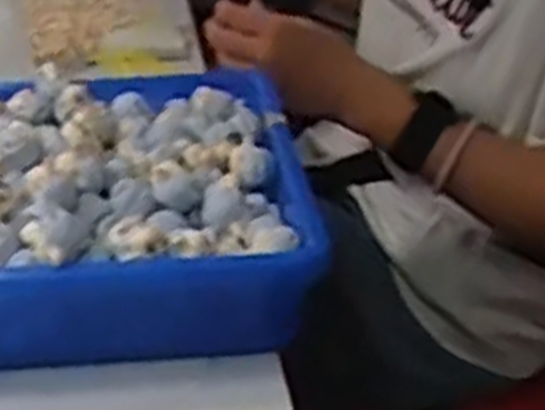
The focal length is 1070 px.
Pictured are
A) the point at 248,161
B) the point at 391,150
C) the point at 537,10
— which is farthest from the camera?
the point at 391,150

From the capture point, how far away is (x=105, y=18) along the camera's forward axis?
95.1cm

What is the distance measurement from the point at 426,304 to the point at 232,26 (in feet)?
0.89

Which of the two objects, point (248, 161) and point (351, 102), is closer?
point (248, 161)

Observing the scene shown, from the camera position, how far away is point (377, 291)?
877 mm

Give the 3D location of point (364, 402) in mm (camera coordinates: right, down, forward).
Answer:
(81, 175, 957)

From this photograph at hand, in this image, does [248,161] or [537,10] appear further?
[537,10]

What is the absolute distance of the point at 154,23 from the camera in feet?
3.08

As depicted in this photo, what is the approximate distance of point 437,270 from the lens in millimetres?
866

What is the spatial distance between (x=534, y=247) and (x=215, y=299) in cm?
40.5

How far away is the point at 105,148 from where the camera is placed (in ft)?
2.04

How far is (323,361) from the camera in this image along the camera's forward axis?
0.94 metres

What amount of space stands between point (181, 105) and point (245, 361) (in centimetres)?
20.0

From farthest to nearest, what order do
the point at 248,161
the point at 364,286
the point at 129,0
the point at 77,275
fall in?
the point at 129,0 → the point at 364,286 → the point at 248,161 → the point at 77,275

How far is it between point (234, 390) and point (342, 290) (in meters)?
0.37

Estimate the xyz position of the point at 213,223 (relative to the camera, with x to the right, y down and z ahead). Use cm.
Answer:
(-3.1, 1.0, 56.1)

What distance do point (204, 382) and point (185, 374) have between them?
11 millimetres

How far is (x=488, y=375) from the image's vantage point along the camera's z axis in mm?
904

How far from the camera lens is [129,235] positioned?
518 mm

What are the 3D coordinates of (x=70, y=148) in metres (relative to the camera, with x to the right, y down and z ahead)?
(-0.109, -0.030, 0.573)

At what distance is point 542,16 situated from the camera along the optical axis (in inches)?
27.12

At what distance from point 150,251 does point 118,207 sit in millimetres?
60

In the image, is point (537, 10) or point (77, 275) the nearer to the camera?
point (77, 275)
